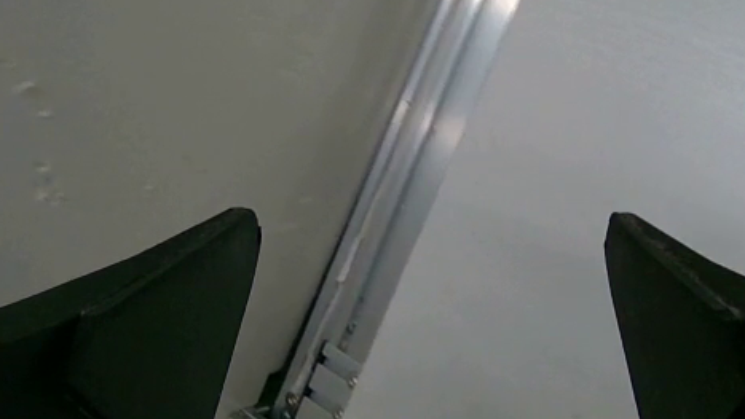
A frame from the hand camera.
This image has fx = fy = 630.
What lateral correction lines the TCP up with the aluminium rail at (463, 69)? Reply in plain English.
Just about 13 mm to the right.
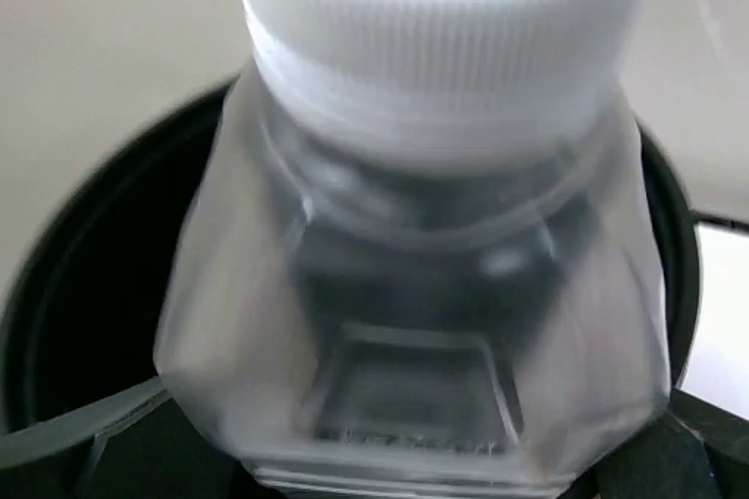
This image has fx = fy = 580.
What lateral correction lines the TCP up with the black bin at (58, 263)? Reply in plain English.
Just about 134 mm to the left.
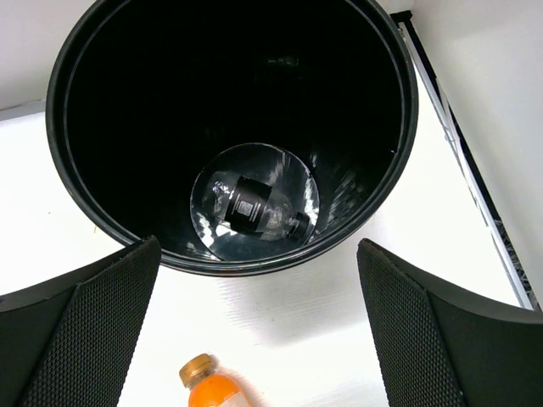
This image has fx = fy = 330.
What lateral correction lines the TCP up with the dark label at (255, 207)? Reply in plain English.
Just about 14 mm to the left.
